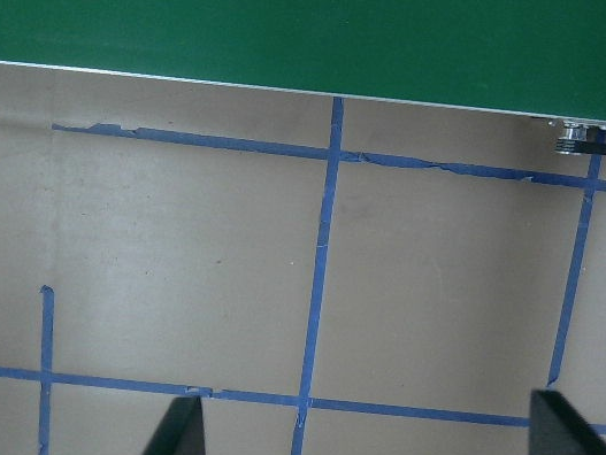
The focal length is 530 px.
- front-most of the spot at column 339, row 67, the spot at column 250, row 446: the spot at column 339, row 67
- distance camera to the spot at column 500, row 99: 39.4 cm
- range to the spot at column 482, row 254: 49.4 cm
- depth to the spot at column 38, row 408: 53.2 cm
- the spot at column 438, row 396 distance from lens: 52.1 cm
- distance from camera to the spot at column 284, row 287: 50.4 cm
